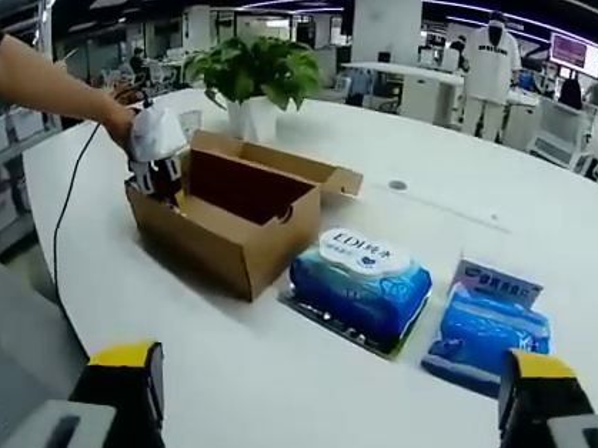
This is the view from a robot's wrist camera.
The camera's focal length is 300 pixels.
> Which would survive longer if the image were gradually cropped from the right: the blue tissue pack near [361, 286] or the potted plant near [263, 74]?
the potted plant
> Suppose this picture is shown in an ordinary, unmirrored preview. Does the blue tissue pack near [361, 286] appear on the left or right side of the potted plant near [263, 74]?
right
